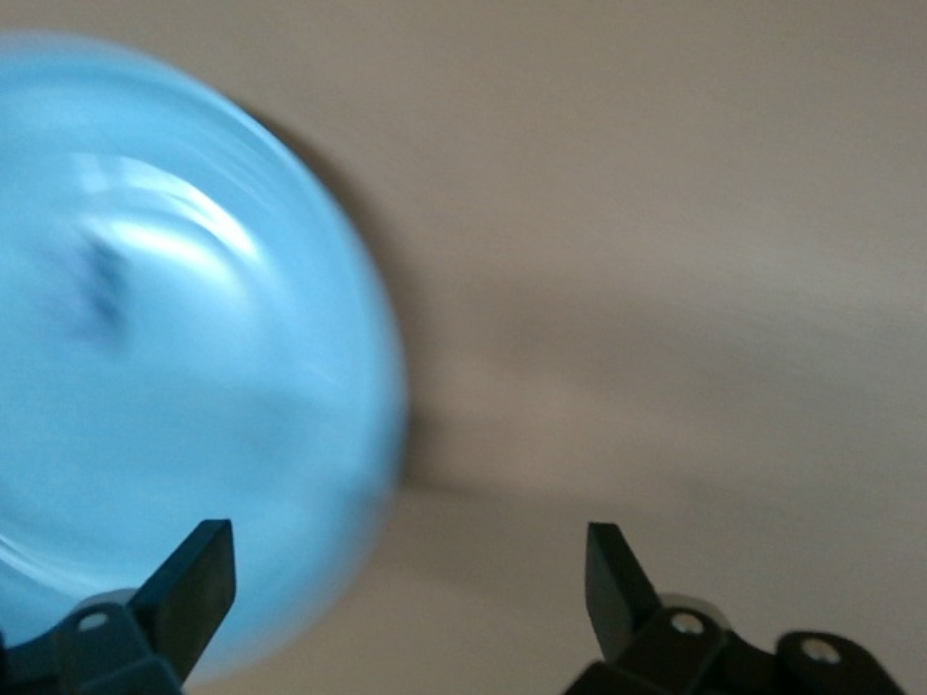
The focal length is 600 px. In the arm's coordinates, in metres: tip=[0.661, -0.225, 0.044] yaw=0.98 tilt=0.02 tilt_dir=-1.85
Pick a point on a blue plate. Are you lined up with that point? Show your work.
Blue plate: pixel (174, 354)
Going straight down, the gripper lands at: (420, 495)
Offset right in the picture ≈ -0.079 m
Offset up in the picture ≈ 0.052 m
Picture right, in the arm's axes = (cos(yaw), sin(yaw)) = (cos(0.98), sin(0.98)) = (0.557, 0.830)
Picture up, in the arm's axes = (-sin(yaw), cos(yaw)) = (-0.830, 0.557)
Move = offset right × picture right + offset up × picture up = -0.079 × (0.557, 0.830) + 0.052 × (-0.830, 0.557) = (-0.087, -0.037) m
Target = tip + move = (0.661, -0.225) + (-0.087, -0.037) = (0.574, -0.262) m
Length of the move = √((-0.087)² + (-0.037)²) = 0.095 m
Lined up (within 0.02 m)? 0.095 ≥ 0.02, so no
